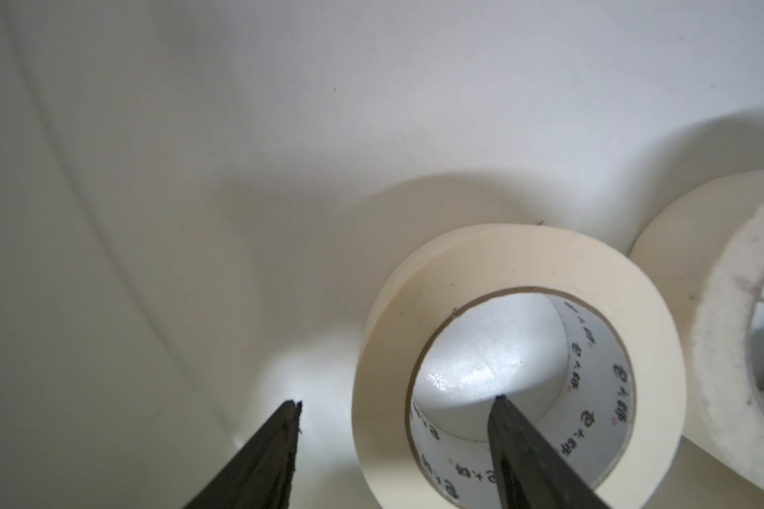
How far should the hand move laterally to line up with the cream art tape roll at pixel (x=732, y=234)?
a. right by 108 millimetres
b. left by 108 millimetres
a. right by 108 millimetres
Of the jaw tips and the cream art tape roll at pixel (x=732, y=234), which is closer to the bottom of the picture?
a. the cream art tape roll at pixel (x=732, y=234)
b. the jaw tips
b. the jaw tips
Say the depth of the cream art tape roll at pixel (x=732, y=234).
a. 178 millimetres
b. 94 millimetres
b. 94 millimetres
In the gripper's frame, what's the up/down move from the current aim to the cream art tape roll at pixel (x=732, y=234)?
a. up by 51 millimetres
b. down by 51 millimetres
a. up by 51 millimetres
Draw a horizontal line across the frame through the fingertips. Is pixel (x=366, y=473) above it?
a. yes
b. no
b. no
